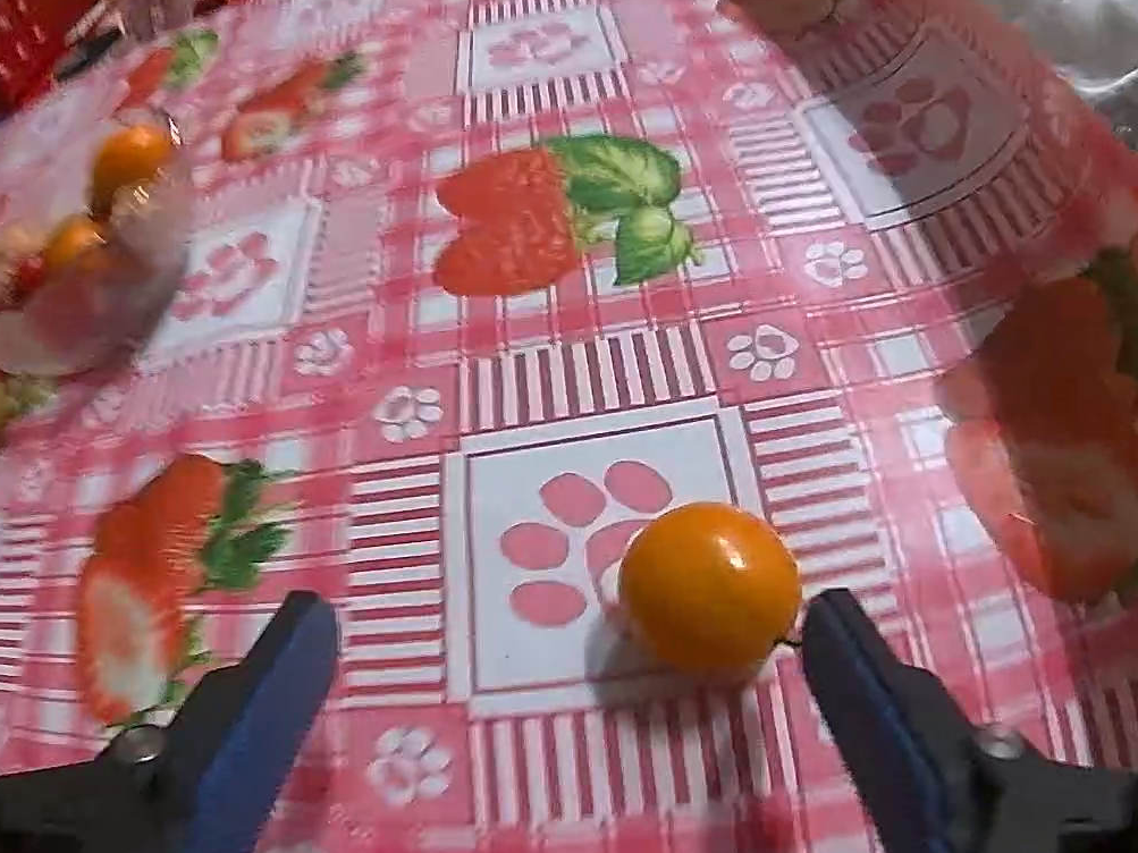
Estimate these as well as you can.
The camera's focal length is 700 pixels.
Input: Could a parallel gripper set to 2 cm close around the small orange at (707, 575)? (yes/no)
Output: no
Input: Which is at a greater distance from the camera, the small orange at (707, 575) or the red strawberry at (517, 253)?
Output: red strawberry
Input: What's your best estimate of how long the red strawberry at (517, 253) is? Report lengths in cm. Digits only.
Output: 4.6
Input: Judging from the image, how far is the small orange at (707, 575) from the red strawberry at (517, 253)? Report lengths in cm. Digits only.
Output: 13.0
